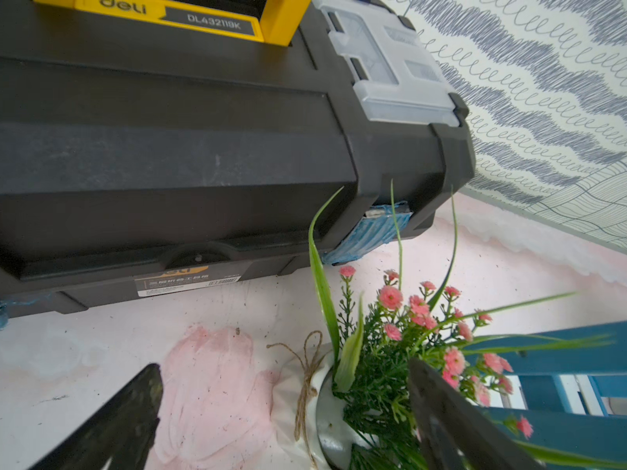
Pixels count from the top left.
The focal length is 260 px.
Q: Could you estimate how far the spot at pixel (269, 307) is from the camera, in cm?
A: 26.7 cm
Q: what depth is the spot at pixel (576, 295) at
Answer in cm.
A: 47.6 cm
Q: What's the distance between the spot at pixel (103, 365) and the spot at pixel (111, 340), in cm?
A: 1.8 cm
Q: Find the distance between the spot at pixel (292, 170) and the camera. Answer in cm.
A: 12.6 cm
